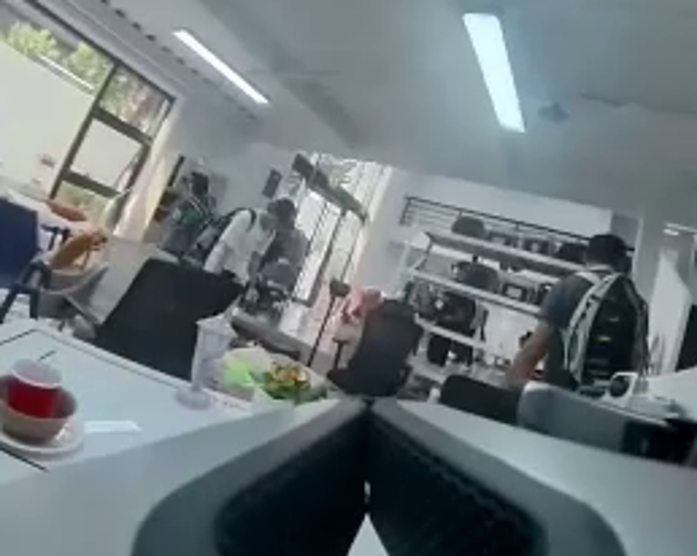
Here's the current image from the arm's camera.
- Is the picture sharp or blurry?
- The picture is rather blurry, with little fine detail visible.
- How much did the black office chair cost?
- Can't tell from the photo.
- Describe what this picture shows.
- A tilted view of a bright office-like room shows a few people, some wearing backpacks, among desks, dark chairs and shelves, with the dark gripper in the foreground.
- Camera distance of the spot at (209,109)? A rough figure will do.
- Around 4.7m.
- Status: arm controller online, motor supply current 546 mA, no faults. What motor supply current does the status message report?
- The reported motor supply current is 546 mA.
